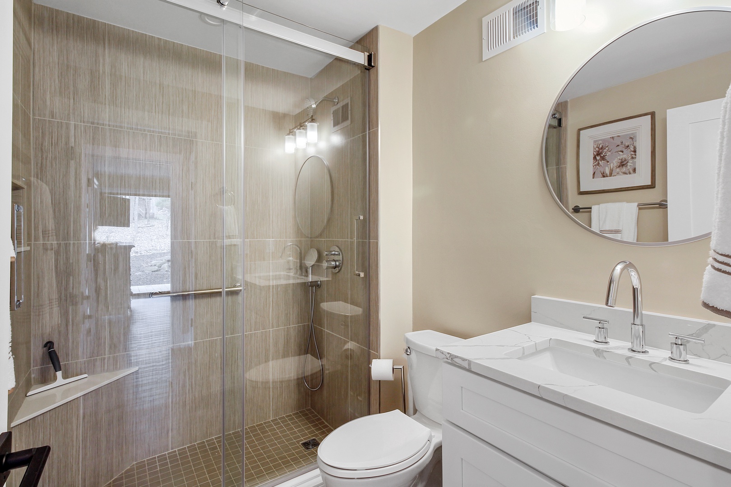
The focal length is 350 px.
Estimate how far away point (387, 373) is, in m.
1.939
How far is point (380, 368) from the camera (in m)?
1.836
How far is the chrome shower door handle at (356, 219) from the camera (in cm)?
204.3
